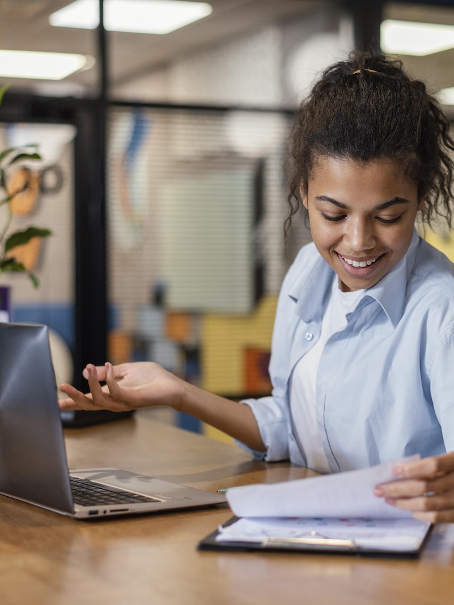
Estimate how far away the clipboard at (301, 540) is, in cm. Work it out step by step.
Opposite edges: (208, 535), (426, 538)
True span ≈ 23.4 cm
Span in pixels = √((426 - 208)² + (538 - 535)²) = 218 px
Focal length ≈ 950 px
Depth = focal length × true span / span in pixels = 950 × 23.4 / 218 = 102.0 cm
